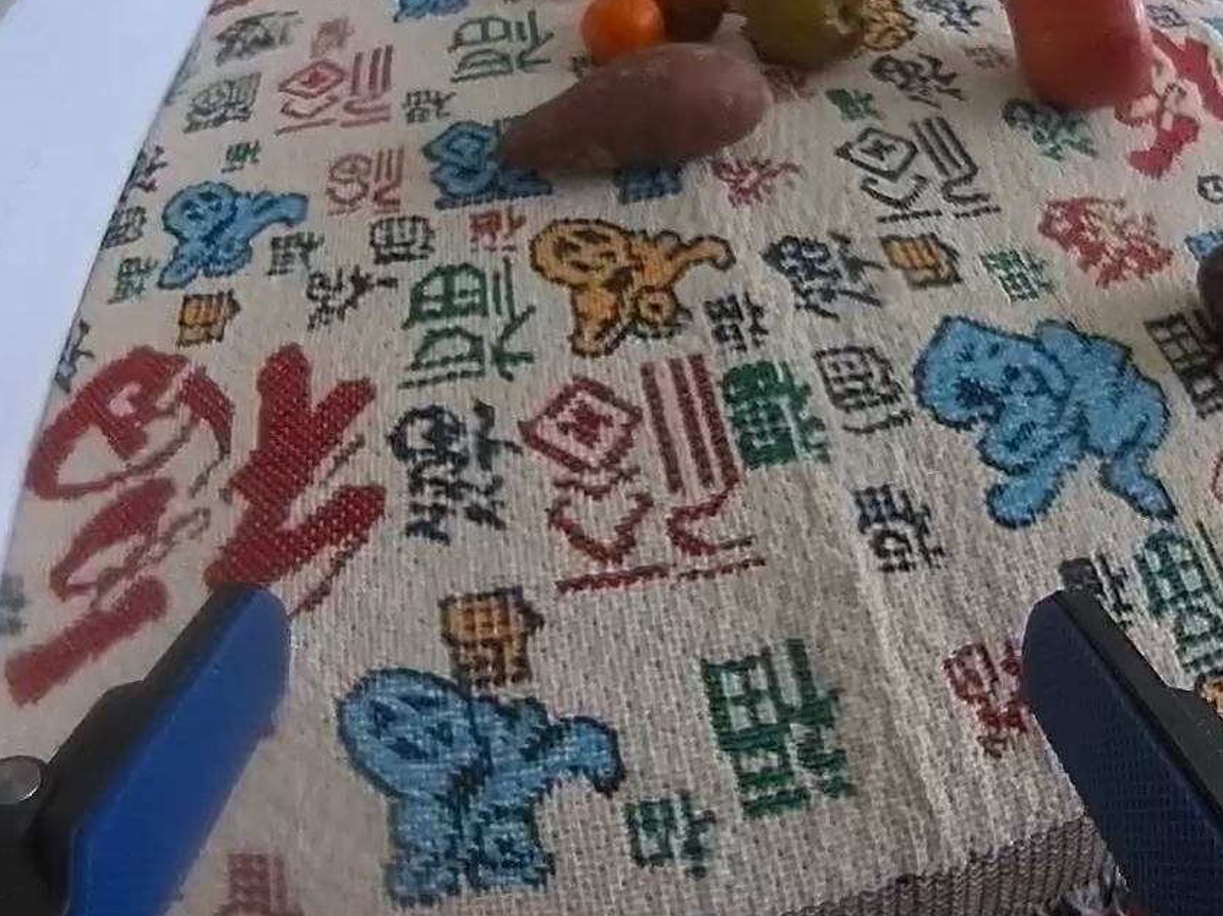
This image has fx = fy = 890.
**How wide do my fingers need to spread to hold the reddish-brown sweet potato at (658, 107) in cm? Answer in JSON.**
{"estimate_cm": 3.6}

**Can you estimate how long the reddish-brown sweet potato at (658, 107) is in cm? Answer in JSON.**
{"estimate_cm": 9.1}

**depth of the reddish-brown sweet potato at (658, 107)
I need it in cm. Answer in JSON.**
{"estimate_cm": 27.9}

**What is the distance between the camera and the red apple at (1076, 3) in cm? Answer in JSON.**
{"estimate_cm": 28.4}

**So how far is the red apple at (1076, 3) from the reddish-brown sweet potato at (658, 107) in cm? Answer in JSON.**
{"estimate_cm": 16.1}

